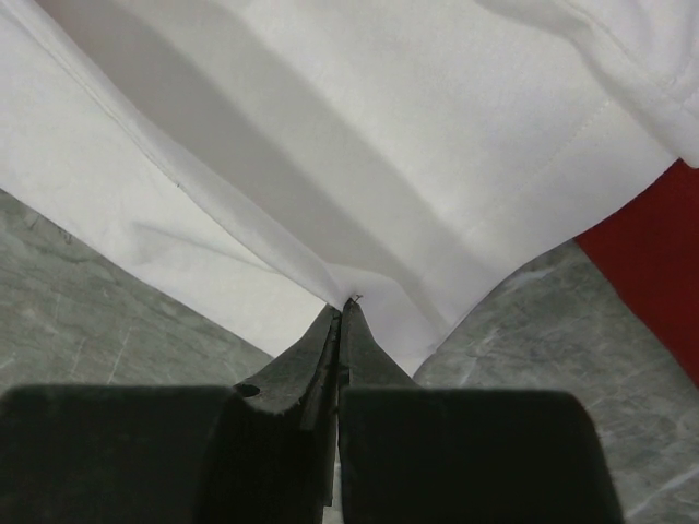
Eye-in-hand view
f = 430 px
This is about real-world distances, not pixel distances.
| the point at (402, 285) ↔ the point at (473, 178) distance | 5.7 cm |
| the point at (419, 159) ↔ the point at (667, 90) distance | 7.9 cm |
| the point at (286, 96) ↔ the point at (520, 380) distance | 16.8 cm |
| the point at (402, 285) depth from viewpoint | 19.1 cm |
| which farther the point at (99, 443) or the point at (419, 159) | the point at (419, 159) |
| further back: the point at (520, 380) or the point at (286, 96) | the point at (520, 380) |
